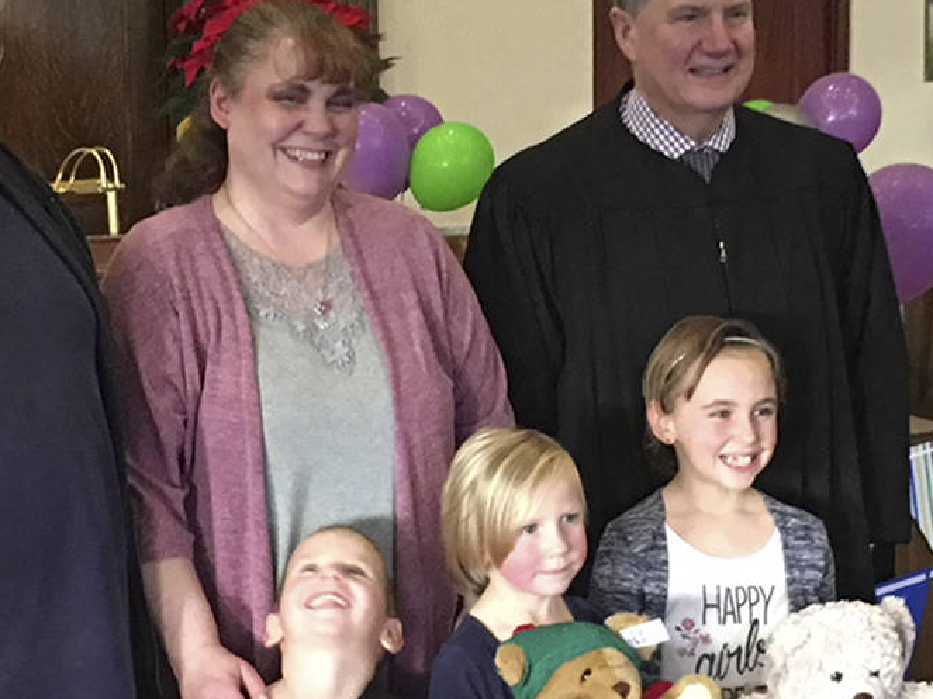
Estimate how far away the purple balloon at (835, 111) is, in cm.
361.1
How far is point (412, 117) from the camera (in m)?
3.781
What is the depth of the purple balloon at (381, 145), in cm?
345.7
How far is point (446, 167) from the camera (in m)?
3.482
